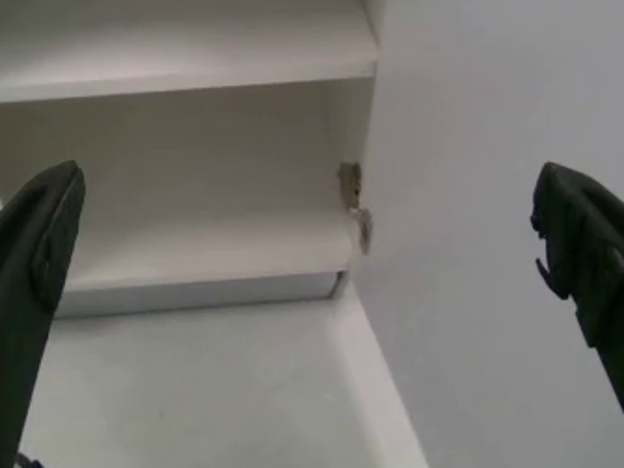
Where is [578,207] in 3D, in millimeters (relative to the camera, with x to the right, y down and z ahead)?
(46, -5, 108)

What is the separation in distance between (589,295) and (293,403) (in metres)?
0.679

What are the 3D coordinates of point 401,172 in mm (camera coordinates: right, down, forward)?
(74, -52, 514)

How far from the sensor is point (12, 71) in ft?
1.625

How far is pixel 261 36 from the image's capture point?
527mm

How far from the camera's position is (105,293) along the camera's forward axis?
78.4 centimetres

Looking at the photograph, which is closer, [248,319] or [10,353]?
[10,353]

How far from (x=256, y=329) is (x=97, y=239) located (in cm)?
23.5

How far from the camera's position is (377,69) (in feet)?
1.694

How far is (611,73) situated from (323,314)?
59.8 cm

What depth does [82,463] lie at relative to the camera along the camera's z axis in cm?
70.7

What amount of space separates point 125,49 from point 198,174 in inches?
11.05

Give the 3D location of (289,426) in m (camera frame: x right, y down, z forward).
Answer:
(-0.029, 0.228, 0.737)

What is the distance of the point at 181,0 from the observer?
1.829ft

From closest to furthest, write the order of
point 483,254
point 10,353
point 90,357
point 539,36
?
point 10,353 → point 539,36 → point 483,254 → point 90,357

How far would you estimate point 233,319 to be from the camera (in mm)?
814

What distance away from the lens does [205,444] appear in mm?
723

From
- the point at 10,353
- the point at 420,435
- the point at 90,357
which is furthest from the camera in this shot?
the point at 90,357

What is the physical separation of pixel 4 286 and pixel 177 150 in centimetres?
74.5

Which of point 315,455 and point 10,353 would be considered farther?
point 315,455

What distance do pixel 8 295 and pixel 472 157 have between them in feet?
1.123

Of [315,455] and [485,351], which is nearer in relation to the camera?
[485,351]

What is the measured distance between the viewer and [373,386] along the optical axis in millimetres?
765
